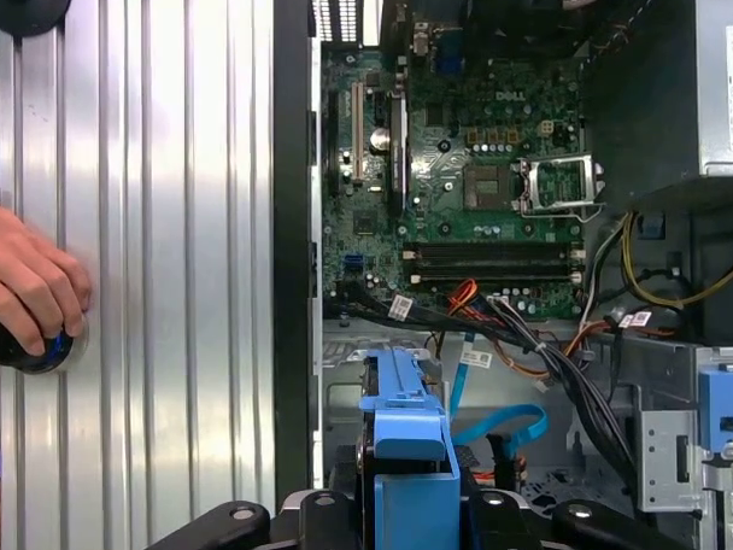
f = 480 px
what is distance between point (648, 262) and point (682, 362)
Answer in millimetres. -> 171 mm
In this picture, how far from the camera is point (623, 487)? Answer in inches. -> 12.5 in
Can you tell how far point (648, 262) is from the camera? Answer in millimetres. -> 441 mm
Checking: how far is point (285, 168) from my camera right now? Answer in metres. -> 0.271 m
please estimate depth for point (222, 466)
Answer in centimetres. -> 43.9 cm
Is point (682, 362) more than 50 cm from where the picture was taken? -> no
